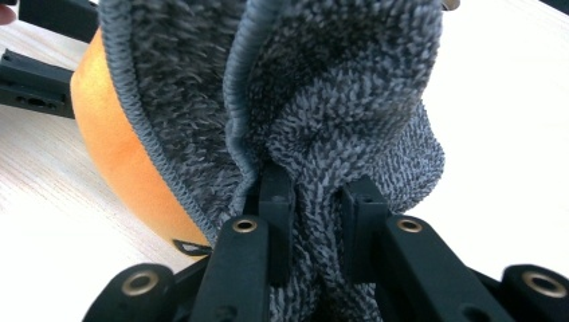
- Which of the point at 34,275 and the point at 262,70 is at the greater distance from the camera?
- The point at 34,275
- Give me the depth of the grey terry cloth at 336,86. Measure in inches. A rough figure will do.
- About 3 in
- Let me know whether the point at 279,209 is farther from the camera than 6.8 in.
- No
- Please tell me the depth of the point at 474,212 as seen from the camera. Measure in inches. A rough figure will do.
- About 8 in
